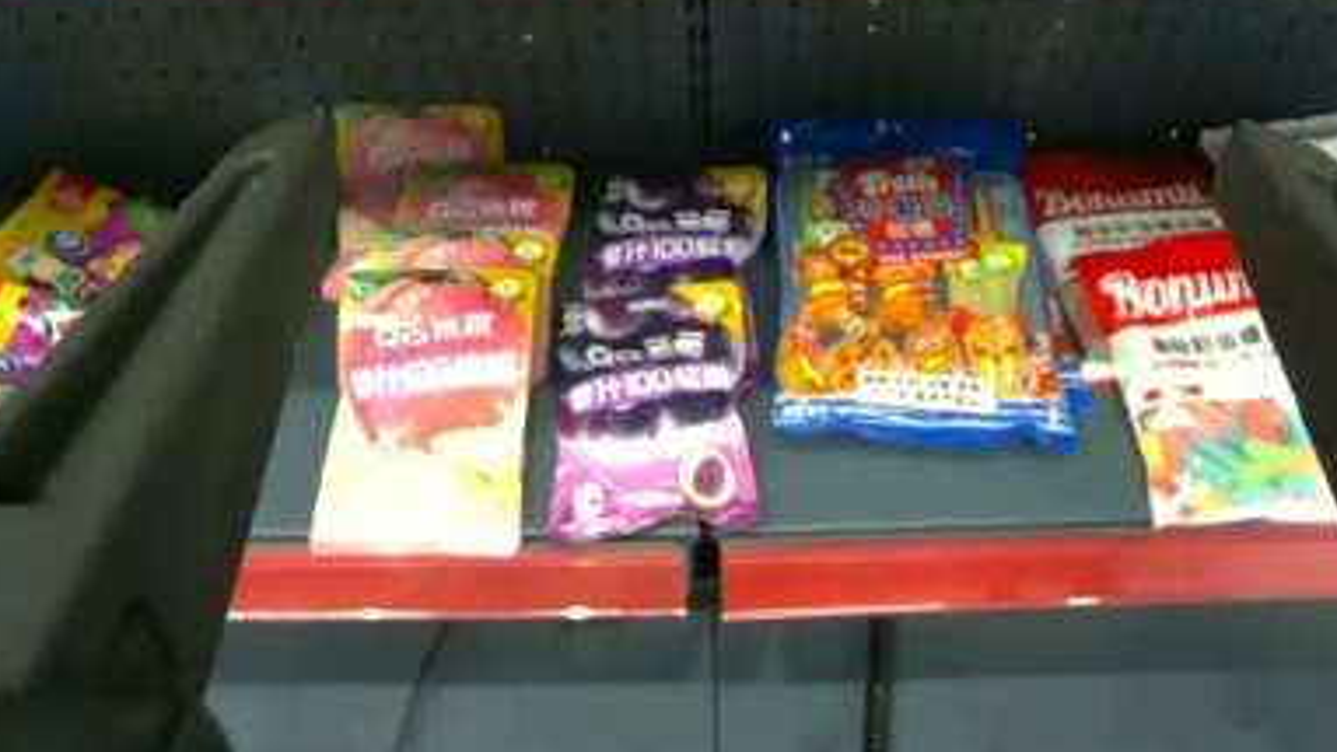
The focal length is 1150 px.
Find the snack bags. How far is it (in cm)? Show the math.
Location: (897, 274)
Endpoints: (778, 285), (1044, 285)
Apparent size = 1044 − 778 = 266 px
Physical size ≈ 15.6 cm
Distance from the camera = focal length × physical size / apparent size = 1150 × 15.6 / 266 = 67.4 cm
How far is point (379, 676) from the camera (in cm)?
94.1
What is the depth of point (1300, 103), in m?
0.78
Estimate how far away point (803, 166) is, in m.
0.73
